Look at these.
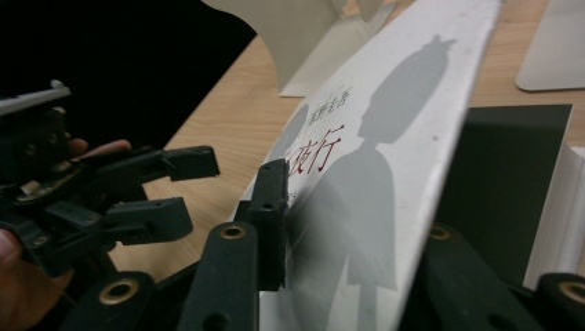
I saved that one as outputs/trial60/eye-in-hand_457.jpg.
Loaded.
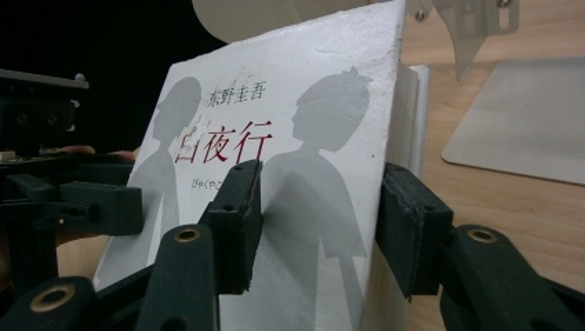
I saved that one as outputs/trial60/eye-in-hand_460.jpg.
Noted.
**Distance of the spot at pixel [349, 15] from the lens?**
about 11.3 centimeters

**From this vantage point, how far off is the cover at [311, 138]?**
about 10.1 centimeters

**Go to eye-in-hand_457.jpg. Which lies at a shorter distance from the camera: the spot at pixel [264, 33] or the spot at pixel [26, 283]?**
the spot at pixel [26, 283]

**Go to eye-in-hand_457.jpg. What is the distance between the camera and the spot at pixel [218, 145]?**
about 36.8 centimeters

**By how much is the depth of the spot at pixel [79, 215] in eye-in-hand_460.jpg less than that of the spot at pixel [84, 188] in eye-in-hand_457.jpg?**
5.7 centimeters

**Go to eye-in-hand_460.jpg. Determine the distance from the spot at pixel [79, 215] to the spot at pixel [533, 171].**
about 24.5 centimeters

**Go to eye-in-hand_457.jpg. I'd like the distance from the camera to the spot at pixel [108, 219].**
about 15.2 centimeters

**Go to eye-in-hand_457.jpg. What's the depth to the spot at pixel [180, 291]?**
about 6.3 centimeters

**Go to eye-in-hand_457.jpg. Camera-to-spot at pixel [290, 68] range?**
about 34.3 centimeters

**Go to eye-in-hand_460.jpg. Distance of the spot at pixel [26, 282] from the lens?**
about 17.0 centimeters

